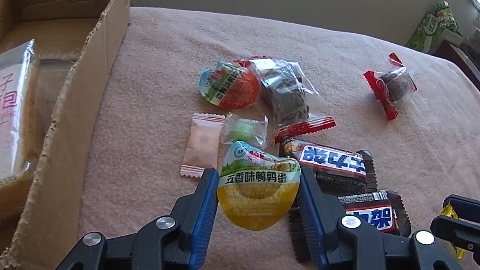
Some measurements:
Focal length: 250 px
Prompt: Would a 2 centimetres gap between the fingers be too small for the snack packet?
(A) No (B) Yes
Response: (B)

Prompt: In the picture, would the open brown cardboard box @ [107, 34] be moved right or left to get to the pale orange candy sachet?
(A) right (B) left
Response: (A)

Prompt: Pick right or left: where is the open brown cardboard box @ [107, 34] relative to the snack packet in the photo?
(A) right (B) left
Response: (B)

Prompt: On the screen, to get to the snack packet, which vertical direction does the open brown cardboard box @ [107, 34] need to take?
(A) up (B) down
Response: (B)

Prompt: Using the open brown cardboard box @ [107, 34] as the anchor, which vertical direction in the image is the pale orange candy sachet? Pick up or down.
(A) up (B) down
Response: (B)

